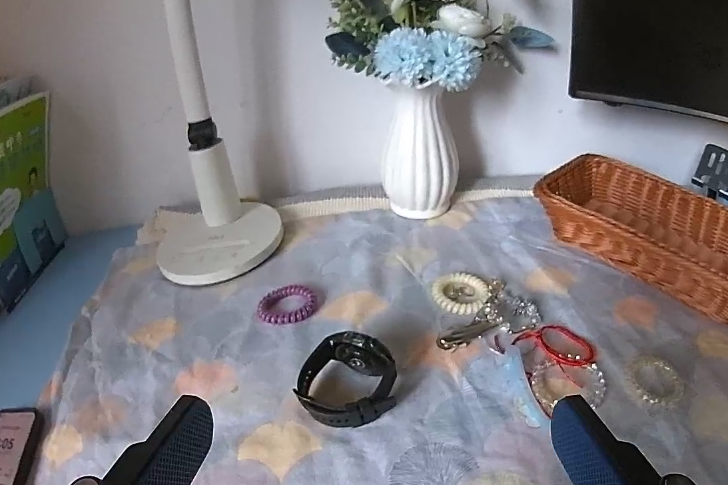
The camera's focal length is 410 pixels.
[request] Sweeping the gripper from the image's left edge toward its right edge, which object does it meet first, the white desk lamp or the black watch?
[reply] The white desk lamp
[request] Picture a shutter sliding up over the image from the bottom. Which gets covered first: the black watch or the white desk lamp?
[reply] The black watch
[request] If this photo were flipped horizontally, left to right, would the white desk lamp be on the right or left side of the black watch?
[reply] Right
